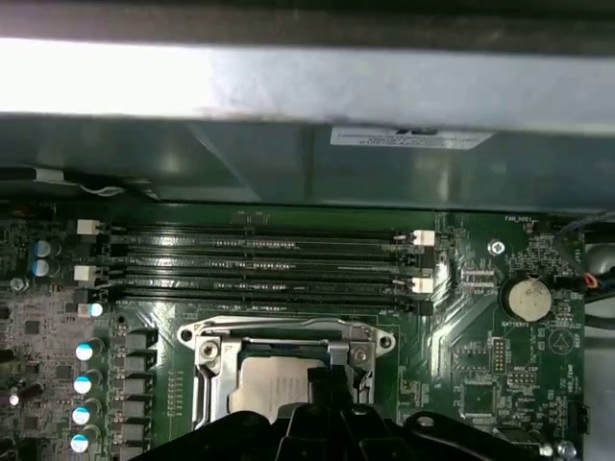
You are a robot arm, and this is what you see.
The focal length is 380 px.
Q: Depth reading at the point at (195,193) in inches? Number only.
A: 6.6
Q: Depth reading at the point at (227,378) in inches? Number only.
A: 6.8
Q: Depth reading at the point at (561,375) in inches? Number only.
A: 7.1
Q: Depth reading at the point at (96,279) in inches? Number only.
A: 6.6
